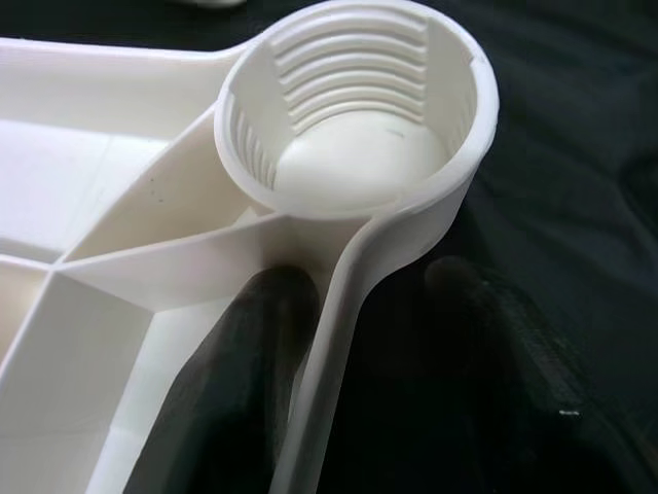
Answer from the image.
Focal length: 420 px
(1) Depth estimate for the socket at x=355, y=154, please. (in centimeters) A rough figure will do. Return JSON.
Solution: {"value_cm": 12}
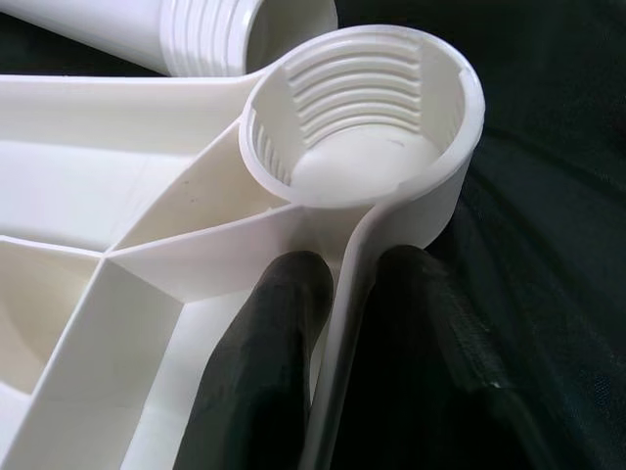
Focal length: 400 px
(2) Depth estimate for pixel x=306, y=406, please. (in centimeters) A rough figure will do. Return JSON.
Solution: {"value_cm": 6}
